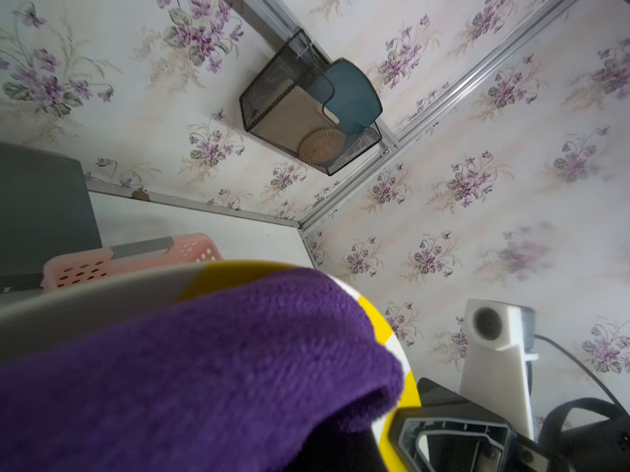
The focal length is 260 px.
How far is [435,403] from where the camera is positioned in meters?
0.076

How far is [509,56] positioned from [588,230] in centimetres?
44.7

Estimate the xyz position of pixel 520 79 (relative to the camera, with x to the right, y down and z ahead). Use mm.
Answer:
(523, -373, 633)

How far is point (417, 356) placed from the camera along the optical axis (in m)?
0.728

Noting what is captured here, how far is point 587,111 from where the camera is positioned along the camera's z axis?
556 mm

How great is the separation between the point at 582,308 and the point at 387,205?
0.508 metres

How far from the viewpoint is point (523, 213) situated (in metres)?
0.612

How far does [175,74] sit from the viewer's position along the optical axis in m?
0.414

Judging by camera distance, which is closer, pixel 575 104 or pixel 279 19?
pixel 279 19

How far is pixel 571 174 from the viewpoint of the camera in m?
0.565

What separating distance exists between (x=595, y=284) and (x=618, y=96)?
387mm

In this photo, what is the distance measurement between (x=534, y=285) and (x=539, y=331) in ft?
0.327

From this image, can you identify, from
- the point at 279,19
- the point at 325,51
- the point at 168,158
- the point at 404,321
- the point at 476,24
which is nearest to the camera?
the point at 279,19

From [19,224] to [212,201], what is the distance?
0.357 metres

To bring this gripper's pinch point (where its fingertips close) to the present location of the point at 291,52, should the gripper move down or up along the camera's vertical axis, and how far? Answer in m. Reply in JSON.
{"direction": "up", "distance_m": 0.308}

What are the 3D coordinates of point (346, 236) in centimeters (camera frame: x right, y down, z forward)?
(10.7, 0.2, 88.3)

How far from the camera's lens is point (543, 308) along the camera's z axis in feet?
1.898

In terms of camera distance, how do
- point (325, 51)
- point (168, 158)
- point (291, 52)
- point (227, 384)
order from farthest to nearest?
point (168, 158)
point (325, 51)
point (291, 52)
point (227, 384)

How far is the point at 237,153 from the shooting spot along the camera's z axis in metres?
0.587

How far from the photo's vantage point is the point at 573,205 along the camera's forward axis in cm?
56.1

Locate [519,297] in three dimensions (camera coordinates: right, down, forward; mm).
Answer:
(495, 138, 605)

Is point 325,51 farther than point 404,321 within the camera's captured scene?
No

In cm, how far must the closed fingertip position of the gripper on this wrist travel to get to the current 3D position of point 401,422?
7.1

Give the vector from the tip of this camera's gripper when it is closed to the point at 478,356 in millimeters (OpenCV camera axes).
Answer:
(118, 37, 99)

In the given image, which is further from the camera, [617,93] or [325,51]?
[617,93]

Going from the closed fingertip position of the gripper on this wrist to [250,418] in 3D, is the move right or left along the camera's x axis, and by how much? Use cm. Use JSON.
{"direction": "left", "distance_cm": 1.9}

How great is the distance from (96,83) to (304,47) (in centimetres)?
29.2
